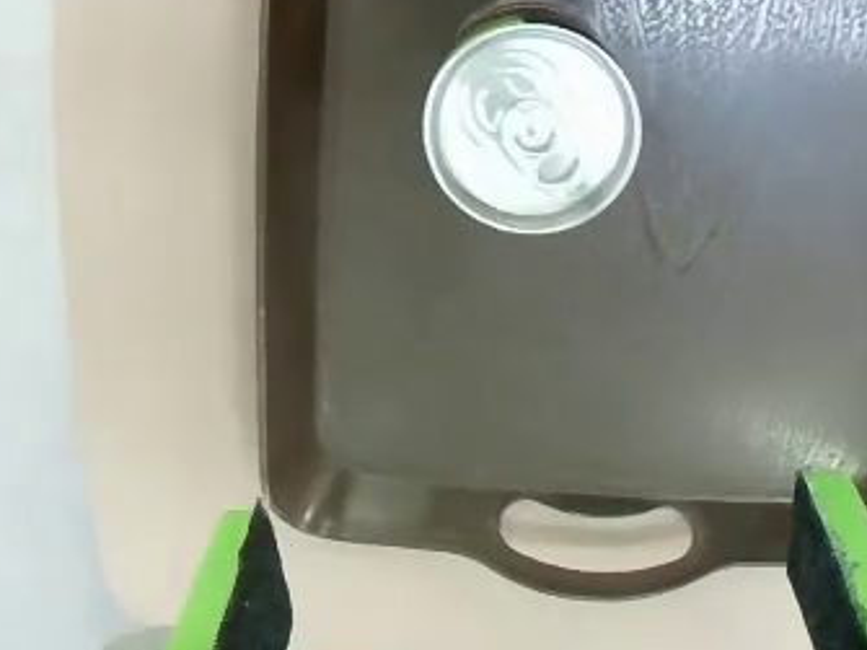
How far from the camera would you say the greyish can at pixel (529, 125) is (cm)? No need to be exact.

22 cm.

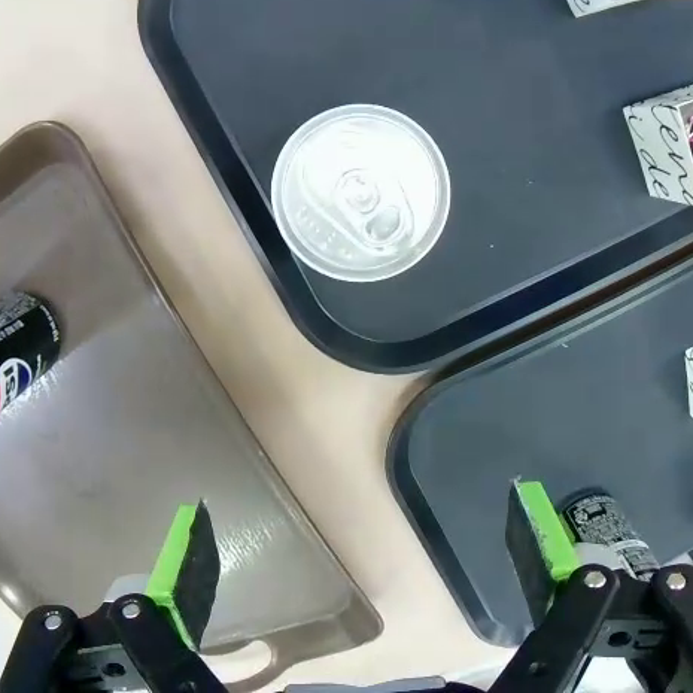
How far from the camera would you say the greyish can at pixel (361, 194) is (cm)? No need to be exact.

15 cm.

